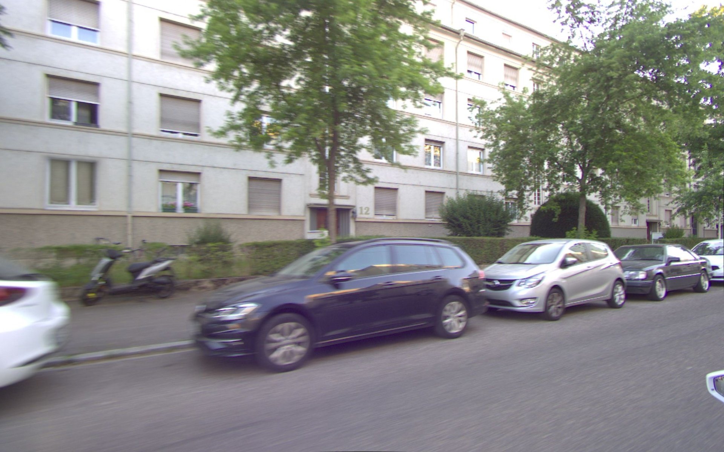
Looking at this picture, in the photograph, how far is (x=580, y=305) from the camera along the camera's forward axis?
794 cm

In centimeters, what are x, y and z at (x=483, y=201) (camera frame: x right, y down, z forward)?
(579, -127, 1807)

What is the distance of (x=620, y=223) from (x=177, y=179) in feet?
119

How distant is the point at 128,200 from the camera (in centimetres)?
1449

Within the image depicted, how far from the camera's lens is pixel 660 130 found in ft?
54.9

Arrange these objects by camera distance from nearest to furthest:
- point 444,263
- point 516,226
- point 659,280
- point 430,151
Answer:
point 444,263 → point 659,280 → point 430,151 → point 516,226

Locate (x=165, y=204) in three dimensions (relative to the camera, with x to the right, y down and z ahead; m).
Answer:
(-8.13, -0.96, 15.15)

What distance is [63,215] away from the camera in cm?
1353

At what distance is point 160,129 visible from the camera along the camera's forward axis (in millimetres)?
15387

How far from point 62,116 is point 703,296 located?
67.9 ft

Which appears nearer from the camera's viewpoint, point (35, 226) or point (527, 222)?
point (35, 226)

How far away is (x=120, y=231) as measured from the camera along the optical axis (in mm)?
14384

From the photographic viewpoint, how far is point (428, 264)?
5.46 meters

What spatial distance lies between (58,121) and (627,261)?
18639 mm

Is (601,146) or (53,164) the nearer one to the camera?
(53,164)

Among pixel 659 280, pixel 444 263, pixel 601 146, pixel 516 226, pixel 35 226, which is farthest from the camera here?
pixel 516 226

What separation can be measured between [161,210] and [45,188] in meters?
3.77

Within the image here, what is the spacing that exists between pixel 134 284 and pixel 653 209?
45.3 meters

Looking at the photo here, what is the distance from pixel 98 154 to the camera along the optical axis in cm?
1406

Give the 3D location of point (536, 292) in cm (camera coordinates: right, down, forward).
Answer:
(309, 111, 668)

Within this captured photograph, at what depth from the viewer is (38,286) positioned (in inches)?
140

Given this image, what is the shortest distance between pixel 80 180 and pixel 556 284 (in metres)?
16.2

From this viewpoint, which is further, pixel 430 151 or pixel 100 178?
pixel 430 151
